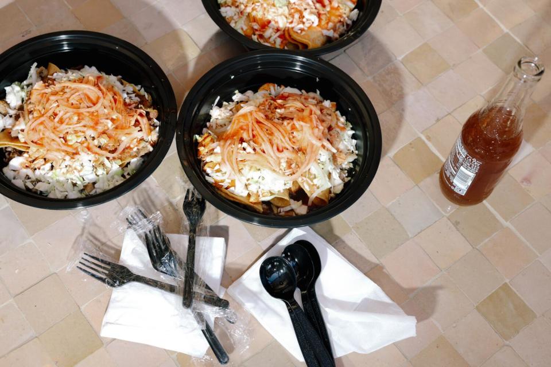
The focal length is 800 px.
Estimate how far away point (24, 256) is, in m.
0.844
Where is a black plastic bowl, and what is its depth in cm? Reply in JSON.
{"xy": [293, 77], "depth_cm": 87.8}
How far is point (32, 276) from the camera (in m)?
0.836
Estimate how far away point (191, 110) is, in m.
0.833
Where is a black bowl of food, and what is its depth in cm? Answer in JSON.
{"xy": [279, 139], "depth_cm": 81.7}
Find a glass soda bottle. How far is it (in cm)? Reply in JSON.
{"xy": [490, 138], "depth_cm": 76.8}
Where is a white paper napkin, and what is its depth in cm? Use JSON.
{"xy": [336, 299], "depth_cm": 82.4}
